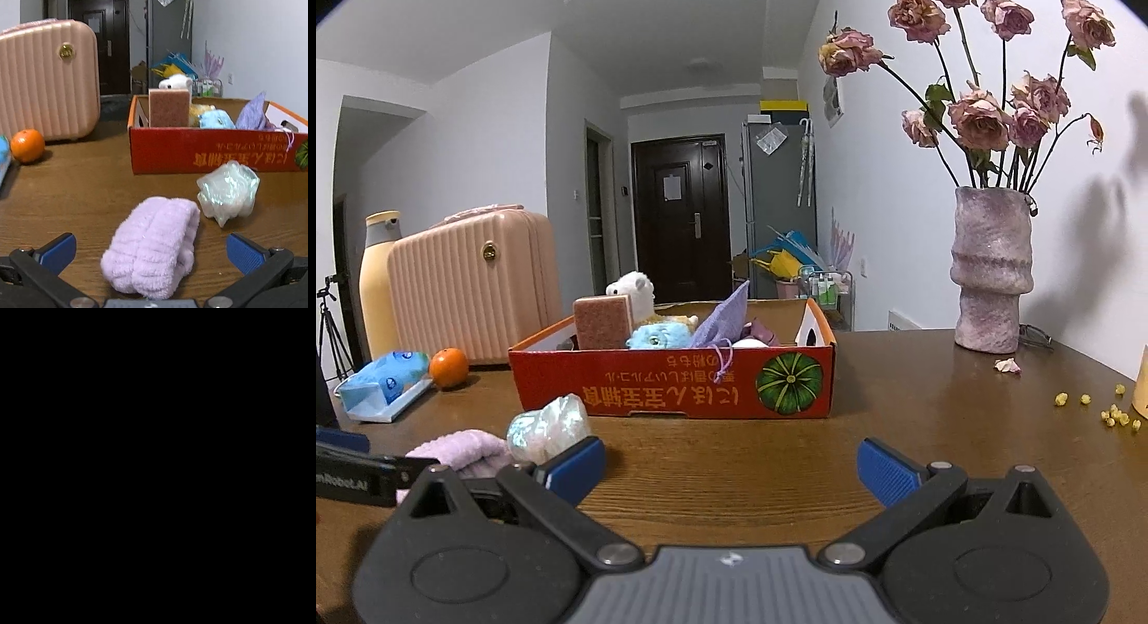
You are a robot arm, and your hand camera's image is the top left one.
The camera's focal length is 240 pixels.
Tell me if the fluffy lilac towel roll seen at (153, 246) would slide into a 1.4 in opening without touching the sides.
No
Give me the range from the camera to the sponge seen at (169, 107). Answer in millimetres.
393 mm
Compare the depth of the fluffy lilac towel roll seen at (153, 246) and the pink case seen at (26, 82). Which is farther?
The pink case
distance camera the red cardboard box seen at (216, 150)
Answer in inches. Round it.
13 in
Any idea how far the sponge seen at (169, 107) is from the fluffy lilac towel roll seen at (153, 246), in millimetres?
285 mm
